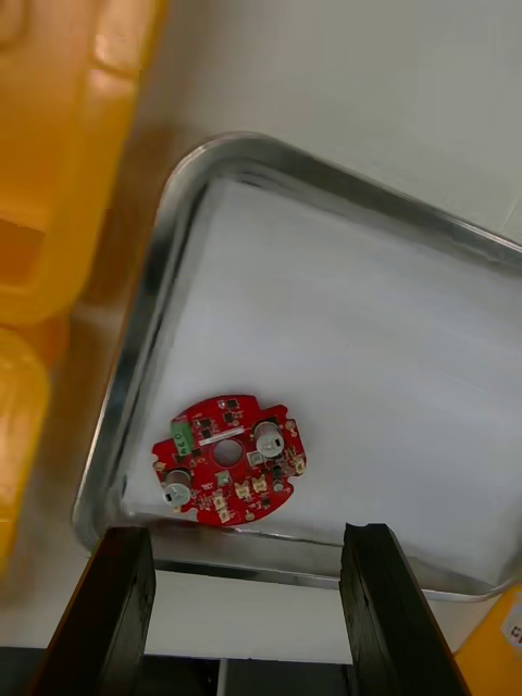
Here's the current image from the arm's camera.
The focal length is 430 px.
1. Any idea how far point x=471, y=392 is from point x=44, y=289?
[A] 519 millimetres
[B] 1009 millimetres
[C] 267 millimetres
C
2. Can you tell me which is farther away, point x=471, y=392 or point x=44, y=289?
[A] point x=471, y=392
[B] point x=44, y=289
A
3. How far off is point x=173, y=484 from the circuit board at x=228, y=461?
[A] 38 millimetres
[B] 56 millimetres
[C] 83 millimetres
A
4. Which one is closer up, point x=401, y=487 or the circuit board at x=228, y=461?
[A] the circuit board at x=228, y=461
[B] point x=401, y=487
A
